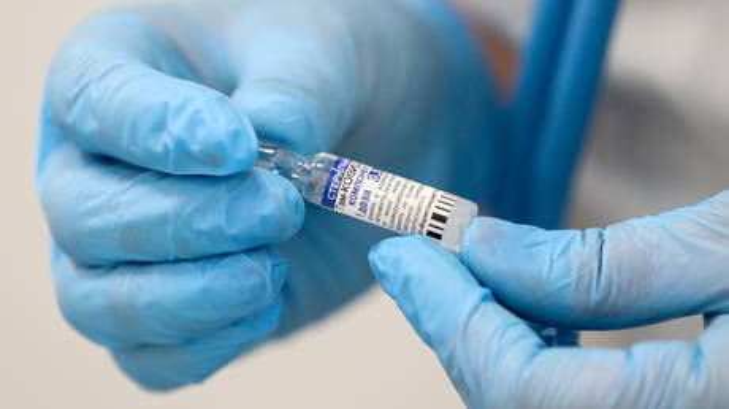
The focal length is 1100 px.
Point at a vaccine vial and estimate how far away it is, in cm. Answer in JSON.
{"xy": [373, 195], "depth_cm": 21.9}
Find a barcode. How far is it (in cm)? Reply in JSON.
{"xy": [439, 216], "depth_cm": 21.8}
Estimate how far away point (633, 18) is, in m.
0.269
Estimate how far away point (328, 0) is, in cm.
28.0
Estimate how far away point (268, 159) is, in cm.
23.8
